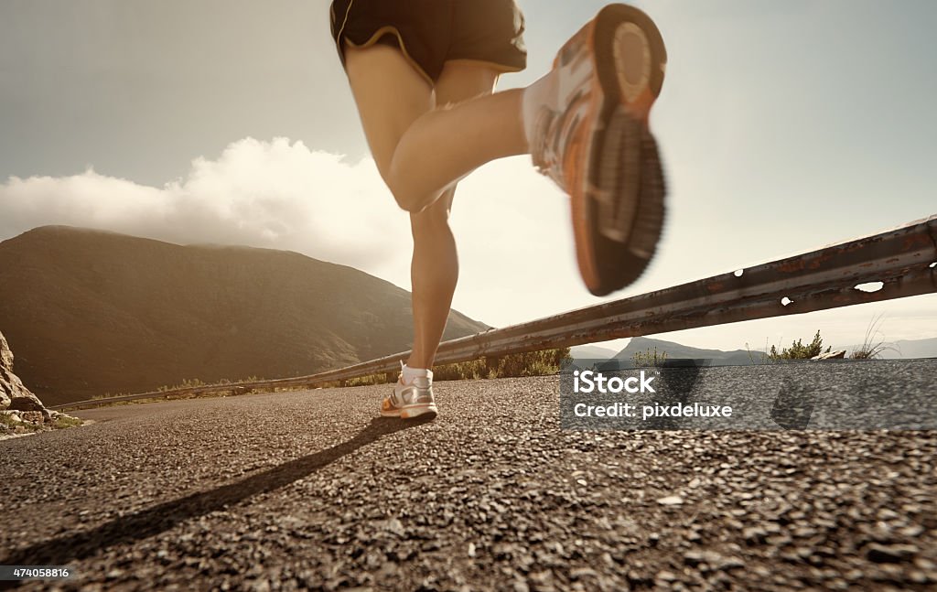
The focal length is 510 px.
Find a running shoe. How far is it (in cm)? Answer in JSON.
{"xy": [411, 399], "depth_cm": 119.7}
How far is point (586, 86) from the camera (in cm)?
71.8
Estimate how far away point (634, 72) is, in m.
0.746
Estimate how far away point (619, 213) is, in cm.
76.2
